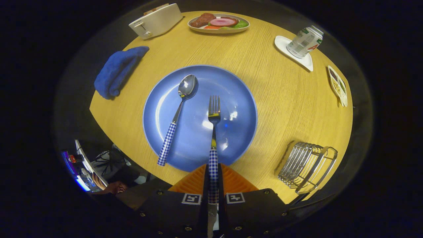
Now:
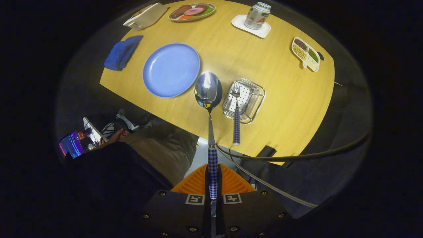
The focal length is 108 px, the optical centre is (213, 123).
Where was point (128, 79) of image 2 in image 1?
[122, 117]
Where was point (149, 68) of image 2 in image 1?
[154, 104]
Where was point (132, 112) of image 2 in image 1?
hidden
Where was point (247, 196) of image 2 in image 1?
on the gripper
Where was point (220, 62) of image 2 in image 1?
[278, 108]
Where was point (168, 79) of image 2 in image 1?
[193, 132]
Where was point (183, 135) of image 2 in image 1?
hidden
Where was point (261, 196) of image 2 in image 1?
on the gripper
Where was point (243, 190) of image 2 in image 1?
on the gripper
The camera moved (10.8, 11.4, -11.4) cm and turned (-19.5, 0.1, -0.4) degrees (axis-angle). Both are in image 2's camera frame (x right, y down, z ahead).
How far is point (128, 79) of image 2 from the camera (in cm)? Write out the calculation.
Same point in image 1: (122, 117)
Lens distortion: too large to triangulate
Estimated depth ≈ 30.2 cm
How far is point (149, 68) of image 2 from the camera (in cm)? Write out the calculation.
Same point in image 1: (154, 104)
Lens distortion: too large to triangulate
Estimated depth ≈ 27.8 cm
